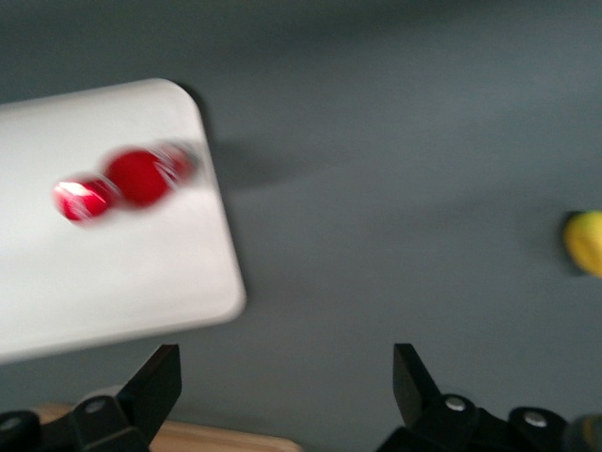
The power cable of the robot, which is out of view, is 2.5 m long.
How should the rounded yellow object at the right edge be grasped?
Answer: Gently, around its sides.
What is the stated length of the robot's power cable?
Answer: The robot's power cable is stated to be 2.5 m long.
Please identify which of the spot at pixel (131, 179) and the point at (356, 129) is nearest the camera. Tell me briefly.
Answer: The spot at pixel (131, 179) is closer.
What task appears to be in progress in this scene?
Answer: A gripper appears to be moving objects on a tabletop, possibly onto or off a white tray.
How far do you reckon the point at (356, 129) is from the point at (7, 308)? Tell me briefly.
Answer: Approximately 17.1 in.
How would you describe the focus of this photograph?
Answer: The photograph is blurry, with the red item and other objects lacking sharp detail.
